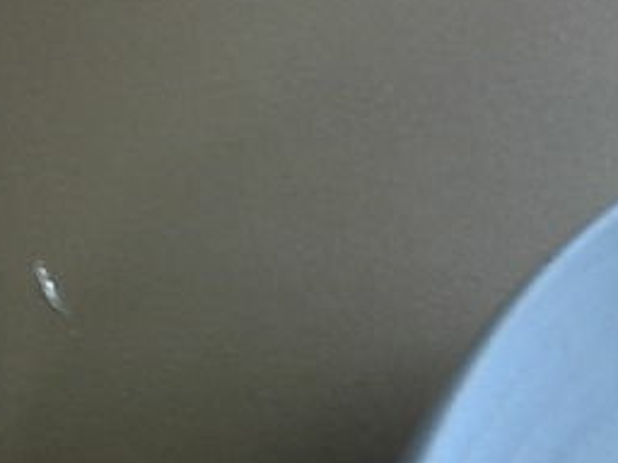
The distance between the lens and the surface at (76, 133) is 20.1 cm.
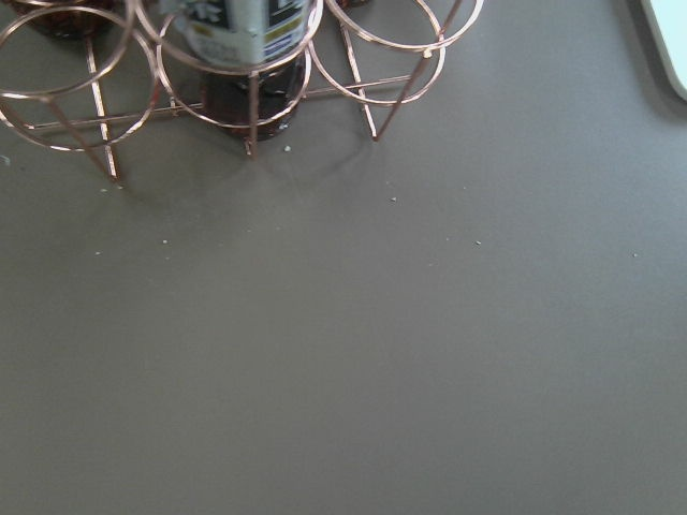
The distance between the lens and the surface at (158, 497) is 29.3 cm.
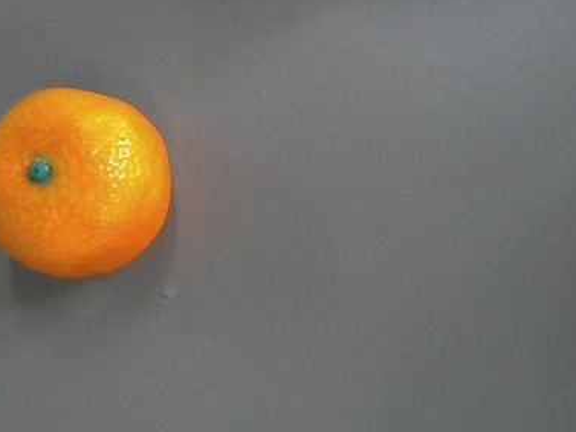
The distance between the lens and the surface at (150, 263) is 29.0 cm.
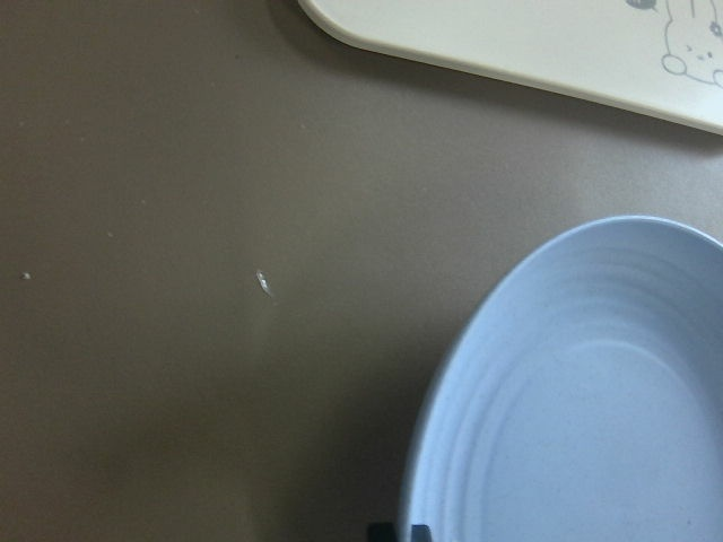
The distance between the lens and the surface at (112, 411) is 19.3 cm.
